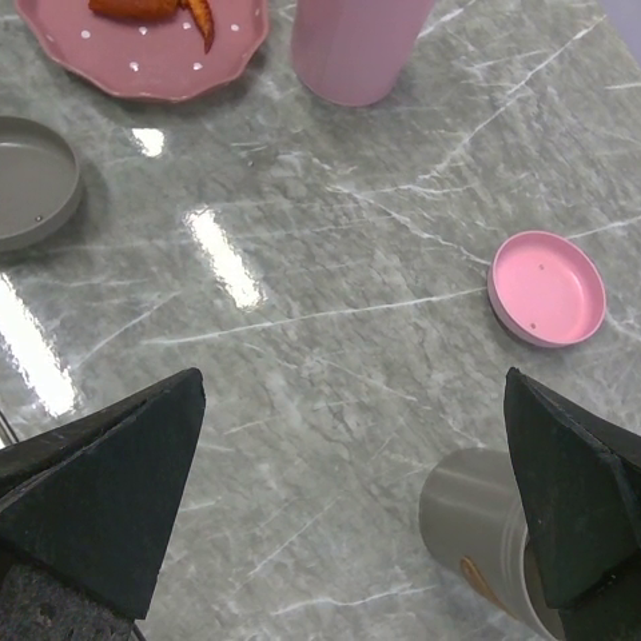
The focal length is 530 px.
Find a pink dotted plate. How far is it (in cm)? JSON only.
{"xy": [155, 60], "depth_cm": 43.3}
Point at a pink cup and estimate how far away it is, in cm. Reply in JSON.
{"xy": [351, 46], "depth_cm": 40.7}
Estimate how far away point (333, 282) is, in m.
0.449
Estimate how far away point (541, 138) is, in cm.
53.4
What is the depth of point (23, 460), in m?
0.084
